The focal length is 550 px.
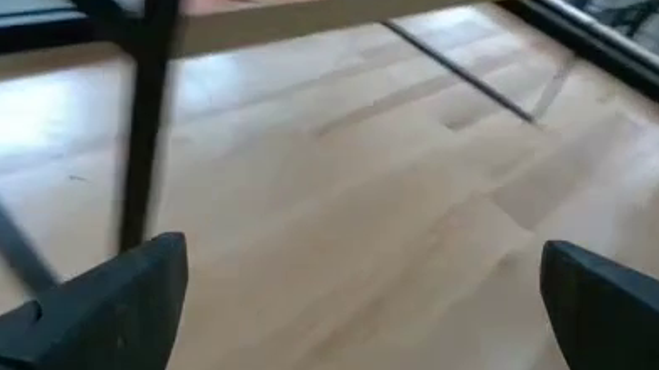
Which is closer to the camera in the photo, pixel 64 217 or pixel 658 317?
pixel 658 317

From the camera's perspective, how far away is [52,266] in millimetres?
231

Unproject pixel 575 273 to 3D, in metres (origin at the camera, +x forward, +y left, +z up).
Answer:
(0.097, -0.044, -0.016)

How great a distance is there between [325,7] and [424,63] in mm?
368

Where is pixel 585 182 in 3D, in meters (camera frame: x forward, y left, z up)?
(0.430, -0.202, 0.002)

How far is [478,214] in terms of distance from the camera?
0.354 metres

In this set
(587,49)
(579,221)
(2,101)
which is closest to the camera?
(2,101)

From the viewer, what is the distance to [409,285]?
0.289 meters

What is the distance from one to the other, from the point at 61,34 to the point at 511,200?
0.321 metres

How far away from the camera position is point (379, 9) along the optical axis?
0.560 ft

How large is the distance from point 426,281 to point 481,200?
0.097m

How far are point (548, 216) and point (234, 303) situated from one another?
0.774 ft

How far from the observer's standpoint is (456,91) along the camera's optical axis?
477 mm

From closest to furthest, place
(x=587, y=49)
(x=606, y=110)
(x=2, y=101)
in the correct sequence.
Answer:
(x=2, y=101), (x=606, y=110), (x=587, y=49)

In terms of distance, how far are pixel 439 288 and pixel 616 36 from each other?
0.593m

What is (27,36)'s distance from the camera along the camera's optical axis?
0.334 m

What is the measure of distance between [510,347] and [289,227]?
0.421 feet

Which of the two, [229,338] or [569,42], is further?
[569,42]

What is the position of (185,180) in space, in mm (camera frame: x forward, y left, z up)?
(294, 78, 2)

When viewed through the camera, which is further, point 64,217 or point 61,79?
point 61,79

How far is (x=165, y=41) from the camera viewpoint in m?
0.111

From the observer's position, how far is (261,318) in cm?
24.5

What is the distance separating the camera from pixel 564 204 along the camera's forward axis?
394mm
